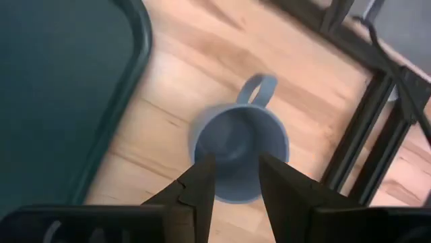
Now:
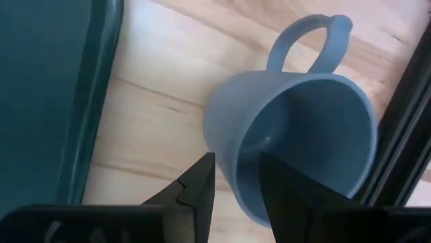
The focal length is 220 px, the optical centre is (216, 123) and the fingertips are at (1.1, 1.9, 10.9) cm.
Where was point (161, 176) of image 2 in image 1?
[152, 169]
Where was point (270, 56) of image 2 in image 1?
[239, 94]
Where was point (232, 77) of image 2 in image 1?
[213, 106]
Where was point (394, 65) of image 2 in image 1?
[341, 116]
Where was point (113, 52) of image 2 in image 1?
[139, 80]
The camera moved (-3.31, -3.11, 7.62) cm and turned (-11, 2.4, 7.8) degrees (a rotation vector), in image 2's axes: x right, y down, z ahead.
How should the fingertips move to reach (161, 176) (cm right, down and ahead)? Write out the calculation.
In image 1: (152, 169)
Lens distortion: small
Corrected for the turn = (152, 169) rotated by (11, -2.4, -7.8) degrees = (148, 135)
Disparity in y = 135 - 176 = -41 px
Pixels from centre = 135 - 123 = 12 px
Depth = (focal length × move down - pixels from centre × move ahead) / disparity = (220 × (-3.11) - 12 × 7.62) / (-41) = (-684.2 - 91.44) / (-41) = -775.64 / (-41) = 18.9 cm
Right of the camera = (x - centre x) × depth / focal length = (161 - 216) × 18.9 / 220 = -4.7 cm
Down from the camera = (y - centre y) × depth / focal length = (176 - 123) × 18.9 / 220 = 4.6 cm
Offset = (right, down, depth) - fingertips = (-4.7, 4.6, 18.9) - (1.1, 1.9, 10.9) = (-5.8, 2.7, 8.0) cm
If I closed now, would that point be between the fingertips? no
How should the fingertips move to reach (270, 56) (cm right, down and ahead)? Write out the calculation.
In image 1: (239, 94)
Lens distortion: small
Corrected for the turn = (239, 94) rotated by (11, -2.4, -7.8) degrees = (223, 47)
Disparity in x = 223 - 270 = -47 px
Pixels from centre = 223 - 216 = 7 px
Depth = (focal length × move right - pixels from centre × move ahead) / disparity = (220 × (-3.31) - 7 × 7.62) / (-47) = (-728.2 - 53.34) / (-47) = -781.54 / (-47) = 16.6 cm
Right of the camera = (x - centre x) × depth / focal length = (270 - 216) × 16.6 / 220 = 4.1 cm
Down from the camera = (y - centre y) × depth / focal length = (56 - 123) × 16.6 / 220 = -5.1 cm
Offset = (right, down, depth) - fingertips = (4.1, -5.1, 16.6) - (1.1, 1.9, 10.9) = (3.0, -7.0, 5.7) cm
If I closed now, would that point be between the fingertips? no
